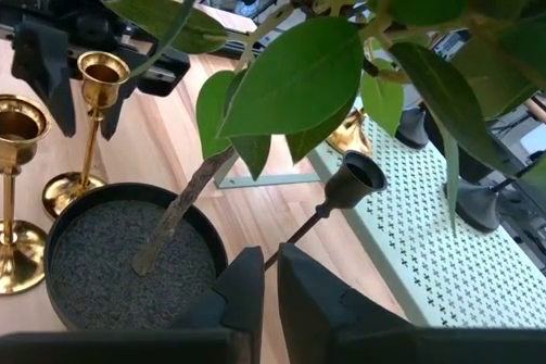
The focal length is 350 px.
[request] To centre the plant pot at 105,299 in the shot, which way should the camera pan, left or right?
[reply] left
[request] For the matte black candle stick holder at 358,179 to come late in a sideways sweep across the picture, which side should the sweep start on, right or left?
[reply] left
